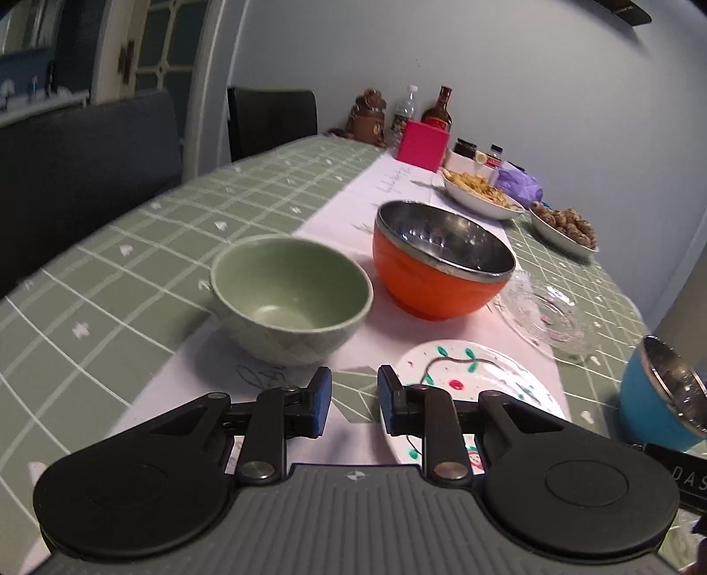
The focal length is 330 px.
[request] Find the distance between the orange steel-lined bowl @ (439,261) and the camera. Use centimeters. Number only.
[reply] 22.3
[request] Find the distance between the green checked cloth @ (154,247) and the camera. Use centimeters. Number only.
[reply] 26.6
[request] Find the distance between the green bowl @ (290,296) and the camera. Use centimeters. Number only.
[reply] 23.3
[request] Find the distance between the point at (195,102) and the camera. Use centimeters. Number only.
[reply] 104.7
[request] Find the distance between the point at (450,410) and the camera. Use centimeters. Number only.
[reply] 8.8
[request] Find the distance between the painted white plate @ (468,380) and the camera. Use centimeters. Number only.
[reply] 22.6
